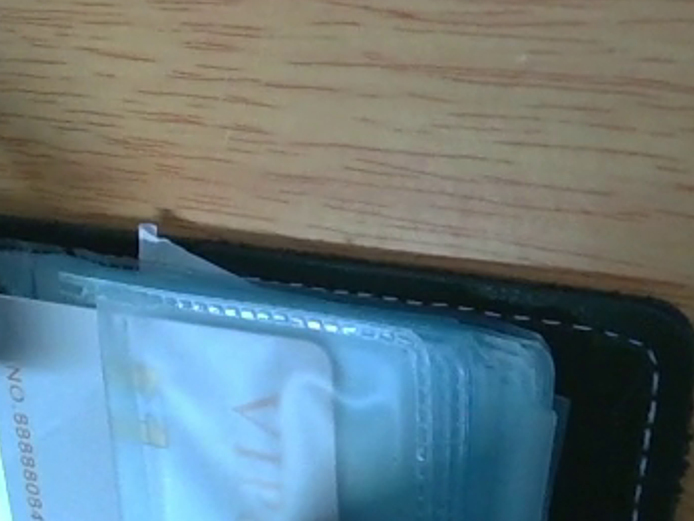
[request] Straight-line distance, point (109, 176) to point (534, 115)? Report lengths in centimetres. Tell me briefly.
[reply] approx 5.6 cm
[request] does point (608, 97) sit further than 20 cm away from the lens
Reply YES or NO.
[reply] NO
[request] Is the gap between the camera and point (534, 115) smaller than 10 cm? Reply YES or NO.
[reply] YES
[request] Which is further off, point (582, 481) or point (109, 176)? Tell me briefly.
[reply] point (109, 176)
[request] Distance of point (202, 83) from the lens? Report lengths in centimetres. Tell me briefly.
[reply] I'd estimate 9.5 cm.
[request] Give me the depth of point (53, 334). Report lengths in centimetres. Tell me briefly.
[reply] Its depth is about 10.2 cm.
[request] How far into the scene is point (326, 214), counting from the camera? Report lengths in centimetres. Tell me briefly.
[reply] Looks like 9.1 cm.
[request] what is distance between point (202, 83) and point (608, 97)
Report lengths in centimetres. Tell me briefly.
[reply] About 4.6 cm, straight-line.
